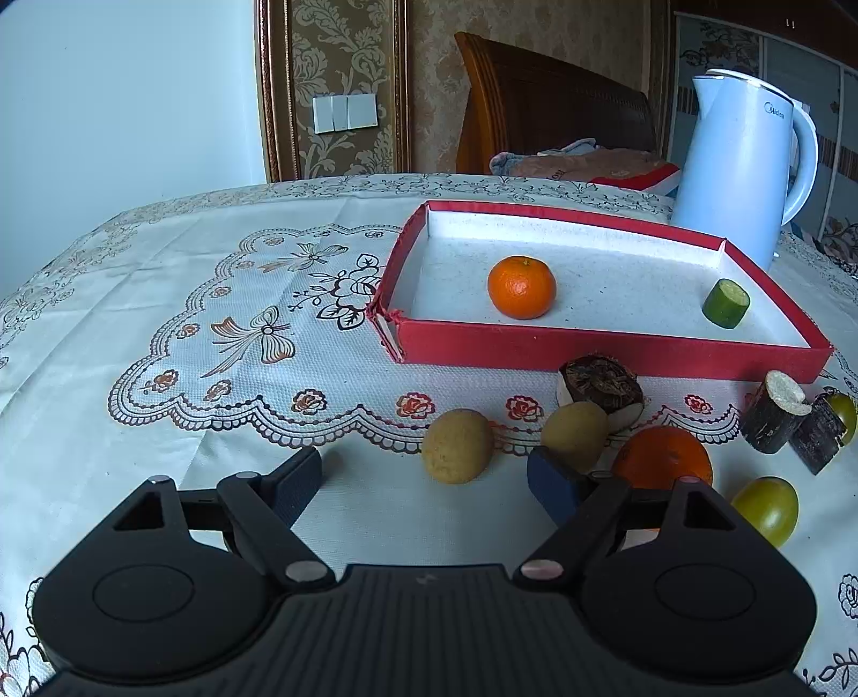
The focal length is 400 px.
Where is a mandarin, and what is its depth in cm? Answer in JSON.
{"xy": [522, 286], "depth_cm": 23.2}
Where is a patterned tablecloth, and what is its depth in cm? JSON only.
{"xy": [214, 333], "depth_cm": 24.3}
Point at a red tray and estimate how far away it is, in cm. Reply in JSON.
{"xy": [606, 347], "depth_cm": 19.1}
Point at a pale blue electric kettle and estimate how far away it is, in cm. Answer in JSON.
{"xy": [742, 160], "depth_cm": 29.7}
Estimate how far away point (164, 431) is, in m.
0.174
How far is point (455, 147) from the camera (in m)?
1.168
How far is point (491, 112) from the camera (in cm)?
103.0
